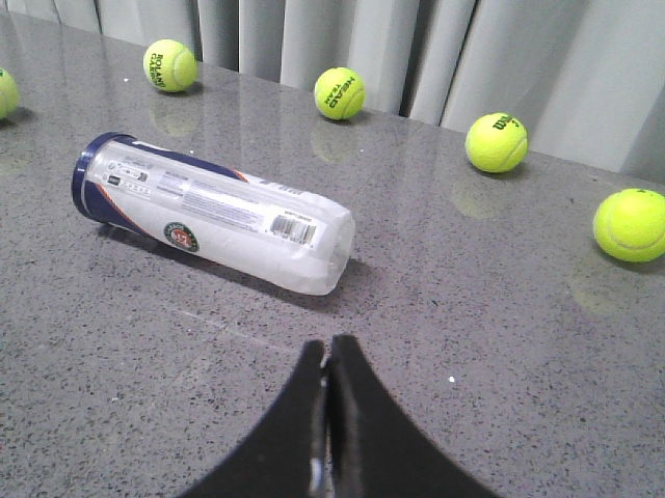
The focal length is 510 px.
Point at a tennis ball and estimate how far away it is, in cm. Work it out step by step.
Location: (629, 220)
Opposite edges: (629, 189), (629, 261)
Apparent span = 261 - 189 = 72 px
Physical span: about 6.5 cm
Distance = focal length * physical span / apparent span = 510 * 6.5 / 72 = 46.0 cm
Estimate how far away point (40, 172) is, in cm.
49.3
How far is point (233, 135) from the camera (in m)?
0.61
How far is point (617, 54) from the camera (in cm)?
60.0
